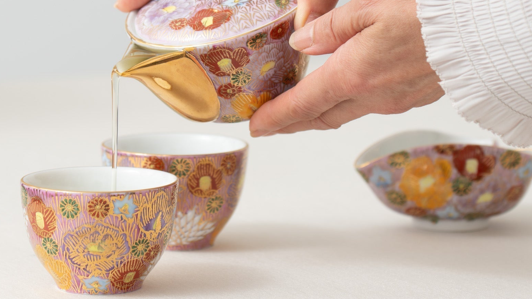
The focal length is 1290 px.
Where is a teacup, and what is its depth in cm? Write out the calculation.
Position in the image: (99, 224)
Endpoints: (26, 224), (172, 223)
Apparent span = √((172 − 26)² + (224 − 223)²) = 146 px
Real span ≈ 6.8 cm
Distance from the camera = focal length × real span ÷ apparent span = 1290 × 6.8 ÷ 146 = 60.1 cm
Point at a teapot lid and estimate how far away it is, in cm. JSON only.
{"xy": [218, 4], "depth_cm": 66.7}
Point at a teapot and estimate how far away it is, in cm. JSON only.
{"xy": [218, 40], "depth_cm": 64.6}
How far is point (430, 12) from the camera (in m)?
0.604
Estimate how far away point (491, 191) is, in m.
0.710
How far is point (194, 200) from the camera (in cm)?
67.2
